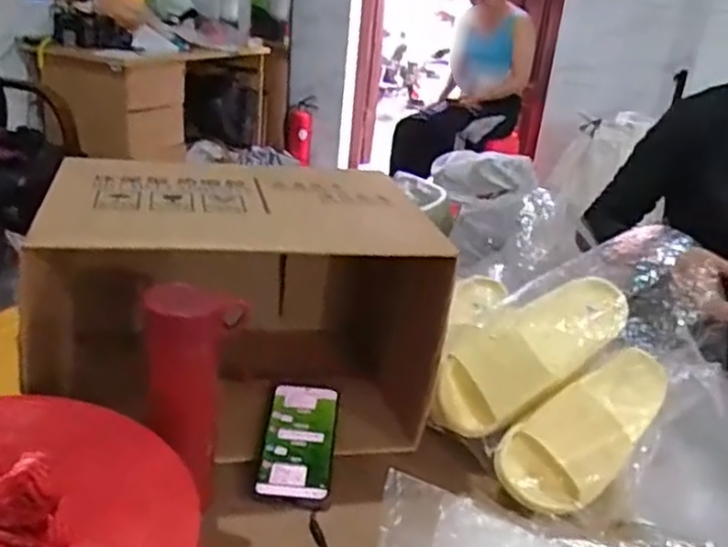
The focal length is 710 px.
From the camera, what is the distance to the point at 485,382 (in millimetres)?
790

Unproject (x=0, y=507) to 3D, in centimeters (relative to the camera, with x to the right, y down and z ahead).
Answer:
(-27.2, 17.5, 53.0)

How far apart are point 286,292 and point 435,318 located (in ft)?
0.973

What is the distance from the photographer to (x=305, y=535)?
0.665 m

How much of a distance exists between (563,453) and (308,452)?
267mm

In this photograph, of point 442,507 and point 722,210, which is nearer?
point 442,507

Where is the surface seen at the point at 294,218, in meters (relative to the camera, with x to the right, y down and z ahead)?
(-0.073, -0.057, 0.746)

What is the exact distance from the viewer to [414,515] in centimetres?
54.8

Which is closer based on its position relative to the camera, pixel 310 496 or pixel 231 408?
pixel 310 496

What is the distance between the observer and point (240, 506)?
0.701 metres

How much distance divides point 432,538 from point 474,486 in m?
0.248

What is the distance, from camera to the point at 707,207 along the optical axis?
51.31 inches

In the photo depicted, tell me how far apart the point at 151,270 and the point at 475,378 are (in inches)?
16.10

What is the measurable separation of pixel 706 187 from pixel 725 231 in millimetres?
90

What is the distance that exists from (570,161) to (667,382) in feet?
6.486

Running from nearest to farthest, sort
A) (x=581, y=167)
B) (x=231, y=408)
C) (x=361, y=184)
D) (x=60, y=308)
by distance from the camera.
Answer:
(x=60, y=308) < (x=231, y=408) < (x=361, y=184) < (x=581, y=167)

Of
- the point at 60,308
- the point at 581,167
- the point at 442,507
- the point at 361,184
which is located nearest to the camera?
the point at 442,507

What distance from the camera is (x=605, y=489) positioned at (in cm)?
74.6

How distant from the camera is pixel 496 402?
2.554ft

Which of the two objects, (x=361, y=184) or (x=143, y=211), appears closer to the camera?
(x=143, y=211)

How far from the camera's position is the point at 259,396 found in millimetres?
852

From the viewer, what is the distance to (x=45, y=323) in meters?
0.683

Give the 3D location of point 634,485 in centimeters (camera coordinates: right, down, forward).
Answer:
(28.3, 22.2, 74.3)
